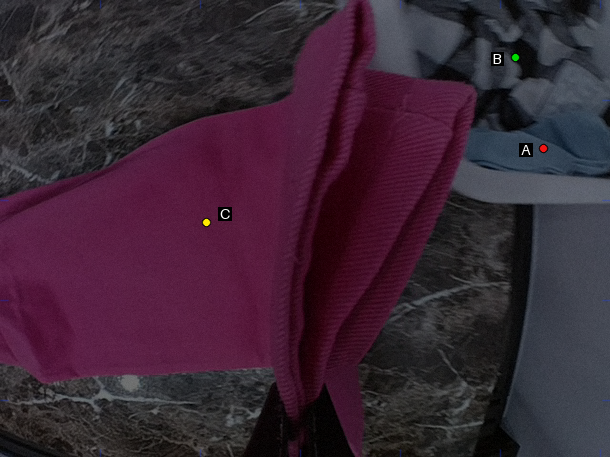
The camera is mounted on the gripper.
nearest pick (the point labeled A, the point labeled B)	the point labeled A
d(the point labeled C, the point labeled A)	24.6 cm
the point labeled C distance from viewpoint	24.9 cm
